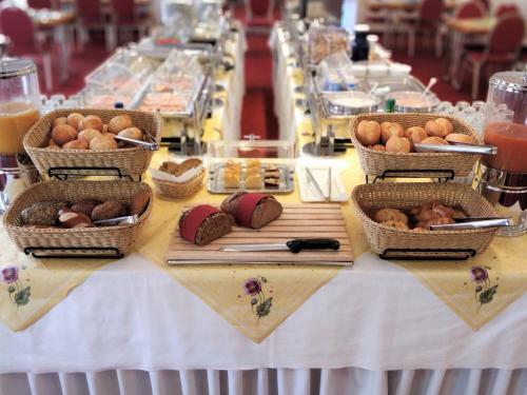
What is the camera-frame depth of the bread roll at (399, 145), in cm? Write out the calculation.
Edges: (385, 143), (411, 146)
Physical size across the line of sight ≈ 5.6 cm
Size in the image = √((411 - 385)² + (146 - 143)²) = 26 px
Focal length ≈ 530 px
Depth = focal length · physical size / size in the image = 530 · 5.6 / 26 = 114.2 cm
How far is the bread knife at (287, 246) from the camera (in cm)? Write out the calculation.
Edges: (221, 250), (339, 242)
Physical size across the line of sight ≈ 23.6 cm
Size in the image = √((339 - 221)² + (250 - 242)²) = 118 px
Depth = focal length · physical size / size in the image = 530 · 23.6 / 118 = 106.0 cm
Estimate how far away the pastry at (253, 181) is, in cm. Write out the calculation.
Edges: (245, 181), (262, 181)
Physical size across the line of sight ≈ 4.3 cm
Size in the image = 262 - 245 = 17 px
Depth = focal length · physical size / size in the image = 530 · 4.3 / 17 = 134.1 cm
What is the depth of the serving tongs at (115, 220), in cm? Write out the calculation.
Edges: (94, 224), (138, 218)
Physical size across the line of sight ≈ 8.9 cm
Size in the image = √((138 - 94)² + (224 - 218)²) = 44 px
Depth = focal length · physical size / size in the image = 530 · 8.9 / 44 = 107.2 cm
